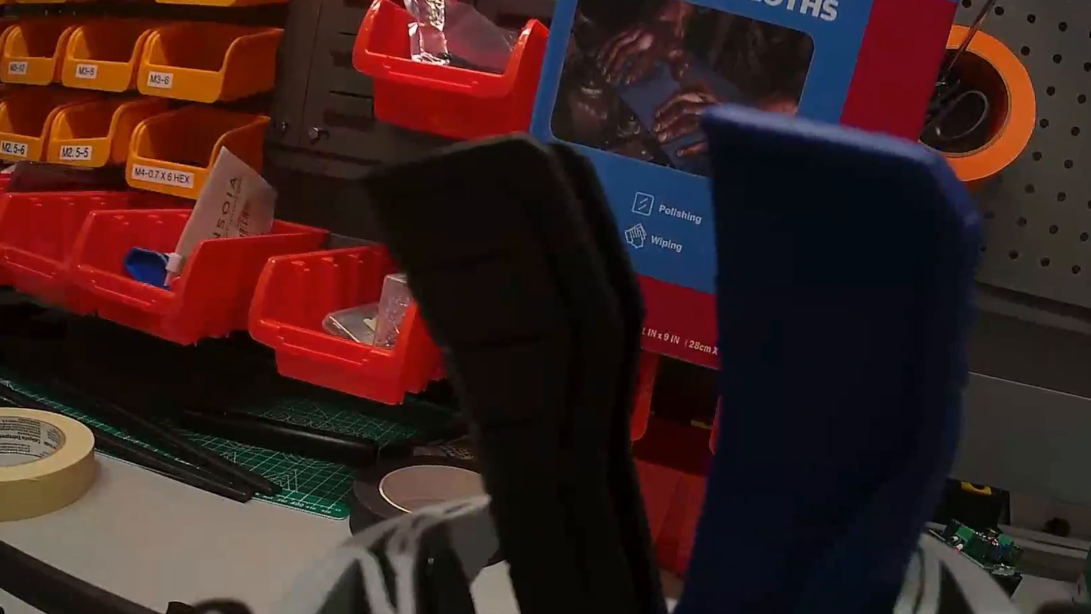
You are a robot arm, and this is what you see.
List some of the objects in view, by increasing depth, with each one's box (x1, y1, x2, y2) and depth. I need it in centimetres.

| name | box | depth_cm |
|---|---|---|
| red plastic bin | [249, 245, 445, 404] | 40.1 |
| red plastic bin | [68, 208, 327, 344] | 41.4 |
| orange plastic bin | [138, 22, 283, 103] | 52.7 |
| orange plastic bin | [43, 95, 172, 168] | 53.7 |

